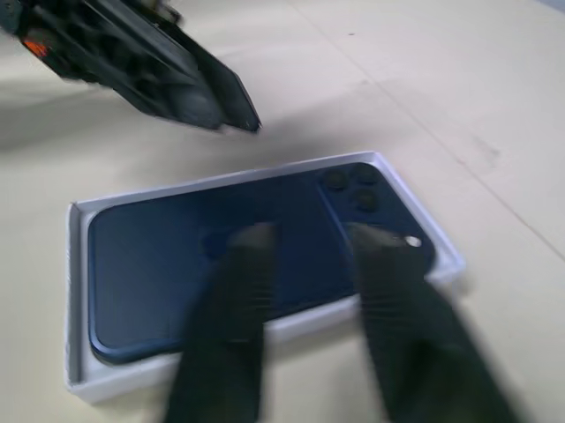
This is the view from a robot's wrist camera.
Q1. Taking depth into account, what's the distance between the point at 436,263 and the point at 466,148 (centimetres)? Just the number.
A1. 12

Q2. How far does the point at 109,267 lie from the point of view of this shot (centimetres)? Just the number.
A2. 15

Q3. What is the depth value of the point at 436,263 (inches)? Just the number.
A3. 7

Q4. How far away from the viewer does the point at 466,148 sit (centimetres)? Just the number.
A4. 26

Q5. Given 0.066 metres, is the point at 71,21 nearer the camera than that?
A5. No.

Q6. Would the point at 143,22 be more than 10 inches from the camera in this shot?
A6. No.

